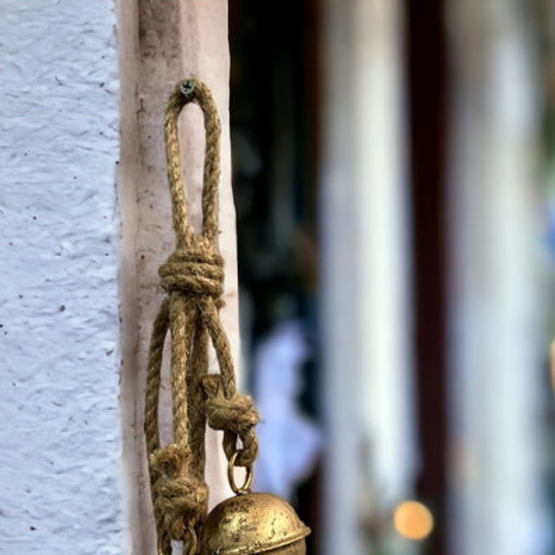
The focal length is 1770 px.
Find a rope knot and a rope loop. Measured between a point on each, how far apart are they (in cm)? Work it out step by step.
Rope knot: at (176, 491), depth ≈ 95.4 cm
Rope loop: at (210, 161), depth ≈ 99.8 cm
Offset in the image plane ≈ 18.5 cm
Depth offset = 99.8 - 95.4 = 4.4 cm
Distance = sqrt(offset in the image plane^2 + depth offset^2) = sqrt(18.5^2 + 4.4^2) = 19.0 cm
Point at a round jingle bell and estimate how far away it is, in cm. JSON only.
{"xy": [252, 541], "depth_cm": 95.7}
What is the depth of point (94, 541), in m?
1.037
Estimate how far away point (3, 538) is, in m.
1.056
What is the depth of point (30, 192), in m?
1.048
